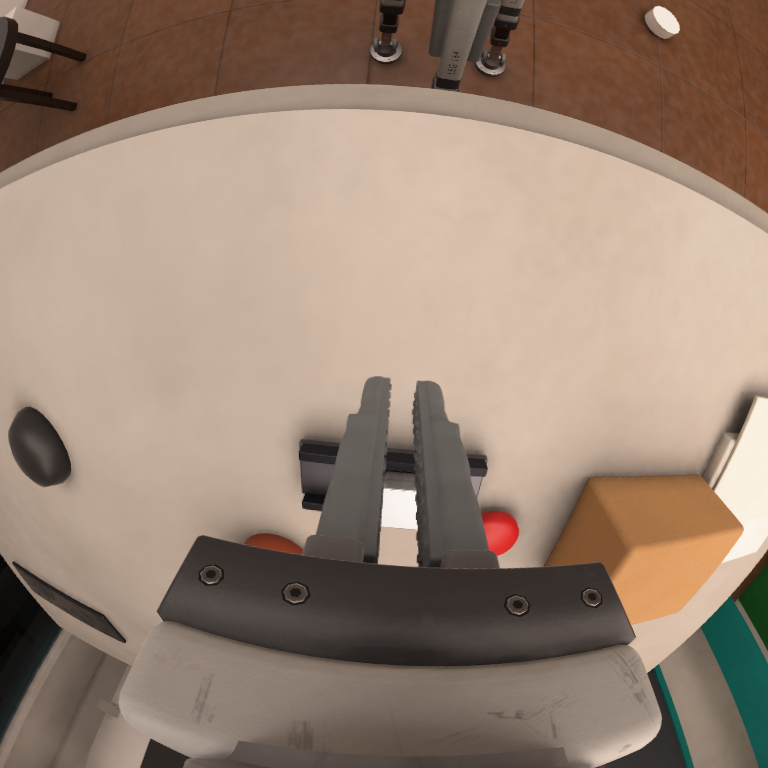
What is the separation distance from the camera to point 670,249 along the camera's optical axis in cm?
27.6

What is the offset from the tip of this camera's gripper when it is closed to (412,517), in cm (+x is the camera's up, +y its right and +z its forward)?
(-12.7, 2.0, 17.5)

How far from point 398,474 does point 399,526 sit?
2.18 inches

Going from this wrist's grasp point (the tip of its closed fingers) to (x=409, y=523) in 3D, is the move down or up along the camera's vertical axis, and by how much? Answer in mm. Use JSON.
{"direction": "down", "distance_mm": 135}

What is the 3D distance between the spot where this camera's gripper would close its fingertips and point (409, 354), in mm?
176

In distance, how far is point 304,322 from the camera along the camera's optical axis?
33.2cm

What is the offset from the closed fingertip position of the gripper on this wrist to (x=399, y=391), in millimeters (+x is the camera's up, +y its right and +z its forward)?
(-2, 7, 188)

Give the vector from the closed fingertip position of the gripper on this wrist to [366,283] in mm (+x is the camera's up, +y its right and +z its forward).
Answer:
(94, -24, 147)

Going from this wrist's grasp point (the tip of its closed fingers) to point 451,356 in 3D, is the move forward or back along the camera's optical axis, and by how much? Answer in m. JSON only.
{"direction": "forward", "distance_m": 0.171}

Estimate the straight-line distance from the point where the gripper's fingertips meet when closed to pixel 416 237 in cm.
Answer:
18.5

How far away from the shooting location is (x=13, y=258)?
0.30 meters

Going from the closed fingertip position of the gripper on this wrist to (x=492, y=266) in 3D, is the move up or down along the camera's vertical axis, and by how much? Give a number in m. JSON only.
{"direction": "up", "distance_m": 0.110}

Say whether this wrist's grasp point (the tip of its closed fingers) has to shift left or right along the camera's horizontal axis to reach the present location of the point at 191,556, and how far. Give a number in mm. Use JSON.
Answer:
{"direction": "left", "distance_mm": 43}

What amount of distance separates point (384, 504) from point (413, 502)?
28 millimetres

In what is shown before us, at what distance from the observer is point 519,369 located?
340 mm

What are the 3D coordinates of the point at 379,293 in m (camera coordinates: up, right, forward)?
(0.081, -0.004, 0.318)

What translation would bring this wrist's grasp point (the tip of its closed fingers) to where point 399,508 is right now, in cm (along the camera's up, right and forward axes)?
(-11.5, 0.7, 17.0)

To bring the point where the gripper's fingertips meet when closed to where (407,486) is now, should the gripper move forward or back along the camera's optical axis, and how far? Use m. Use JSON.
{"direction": "forward", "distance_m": 0.166}

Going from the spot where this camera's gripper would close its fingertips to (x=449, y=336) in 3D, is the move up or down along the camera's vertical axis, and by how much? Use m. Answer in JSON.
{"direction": "up", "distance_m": 0.049}

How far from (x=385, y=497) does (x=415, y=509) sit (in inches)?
1.29
